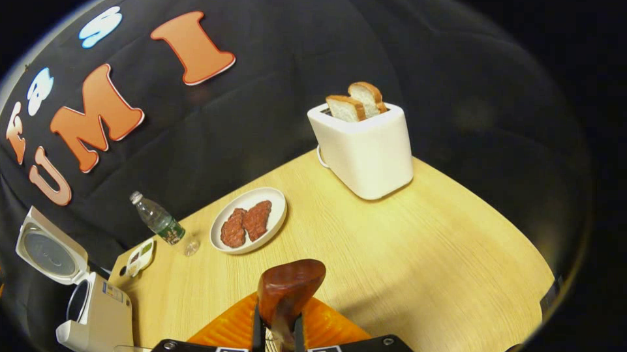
Give me the range from the camera to the spoon at column 288, row 293.
8.1 cm
The spot at pixel column 295, row 102 and the spot at pixel column 354, row 110: which is further from the camera?
The spot at pixel column 295, row 102
Distance of the spot at pixel column 171, row 60 relative to the spoon at column 288, row 293?
65.7 cm
Which is farther out, the spot at pixel column 229, row 346 or the spot at pixel column 393, row 201?
The spot at pixel column 393, row 201
How far off is the spot at pixel column 125, row 161 from whoever took this picture?
47.6 cm
